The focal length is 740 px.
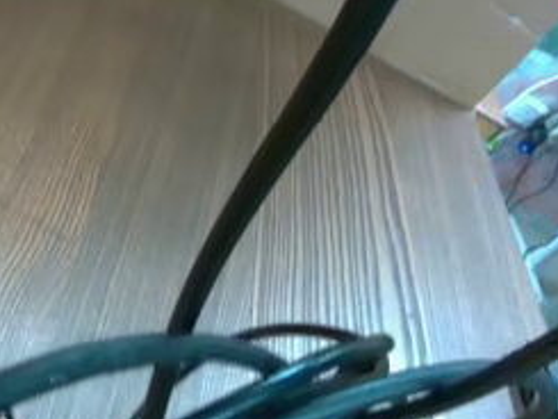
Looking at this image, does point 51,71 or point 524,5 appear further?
point 524,5

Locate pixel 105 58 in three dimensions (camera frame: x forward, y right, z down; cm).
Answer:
(57.7, -13.7, -12.1)

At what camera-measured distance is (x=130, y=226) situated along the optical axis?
46.0 cm

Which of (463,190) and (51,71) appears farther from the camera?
(463,190)

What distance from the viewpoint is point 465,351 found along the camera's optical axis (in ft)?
1.908

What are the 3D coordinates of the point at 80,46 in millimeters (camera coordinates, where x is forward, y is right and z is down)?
(566, -154, -128)

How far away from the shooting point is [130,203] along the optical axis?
474mm

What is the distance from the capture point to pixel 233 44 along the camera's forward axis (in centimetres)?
71.4

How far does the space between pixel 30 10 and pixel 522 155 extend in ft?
7.425

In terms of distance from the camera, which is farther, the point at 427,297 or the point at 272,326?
the point at 427,297

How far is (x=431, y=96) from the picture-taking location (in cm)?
89.5

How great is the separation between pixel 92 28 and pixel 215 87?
0.116 m

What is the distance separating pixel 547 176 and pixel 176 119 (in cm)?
223.9

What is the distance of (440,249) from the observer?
0.665 m

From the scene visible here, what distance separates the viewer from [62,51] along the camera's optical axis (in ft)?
1.795

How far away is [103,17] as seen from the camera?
616 mm

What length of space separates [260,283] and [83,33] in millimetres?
254

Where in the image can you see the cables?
(292,411)
